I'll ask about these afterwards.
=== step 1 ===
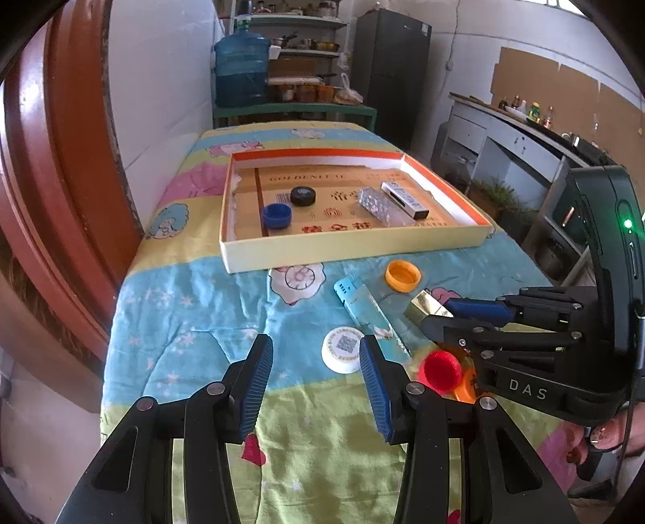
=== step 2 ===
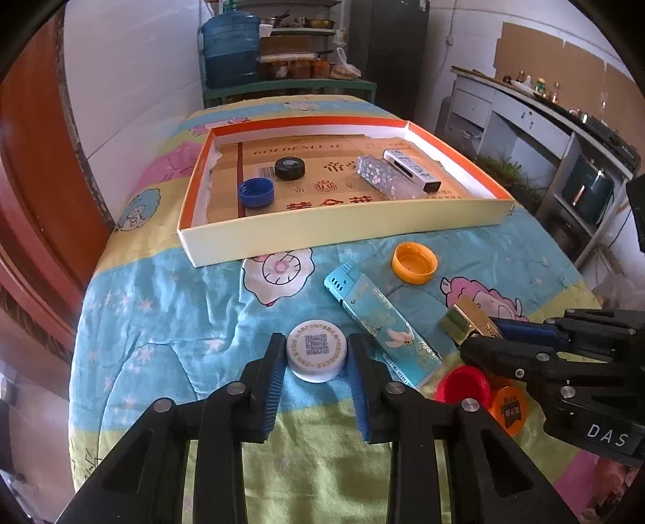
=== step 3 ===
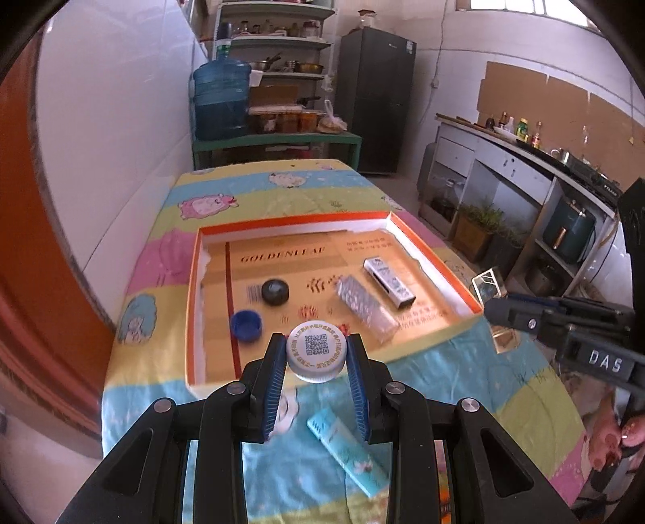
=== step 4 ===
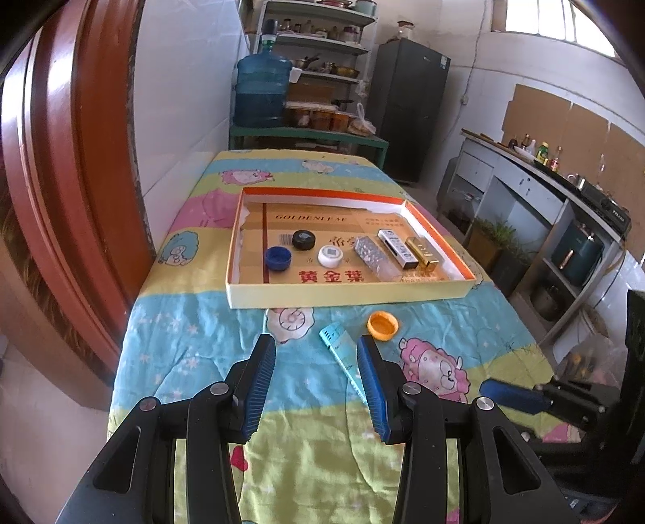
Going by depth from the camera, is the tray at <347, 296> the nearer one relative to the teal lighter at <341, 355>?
No.

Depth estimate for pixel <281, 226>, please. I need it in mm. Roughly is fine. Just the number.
349

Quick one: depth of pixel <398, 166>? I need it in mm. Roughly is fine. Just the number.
2202

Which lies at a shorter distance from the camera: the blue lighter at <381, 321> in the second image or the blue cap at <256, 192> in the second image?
blue lighter

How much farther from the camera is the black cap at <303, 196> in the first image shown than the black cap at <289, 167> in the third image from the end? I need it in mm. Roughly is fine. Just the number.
55

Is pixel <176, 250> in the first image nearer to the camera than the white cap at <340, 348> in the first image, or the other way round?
white cap at <340, 348> in the first image

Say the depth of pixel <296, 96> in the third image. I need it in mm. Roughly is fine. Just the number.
1016

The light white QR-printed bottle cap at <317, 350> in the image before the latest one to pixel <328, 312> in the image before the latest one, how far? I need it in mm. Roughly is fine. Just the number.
147

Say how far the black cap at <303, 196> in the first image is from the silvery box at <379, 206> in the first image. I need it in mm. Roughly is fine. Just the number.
87

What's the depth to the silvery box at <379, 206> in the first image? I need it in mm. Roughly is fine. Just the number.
265

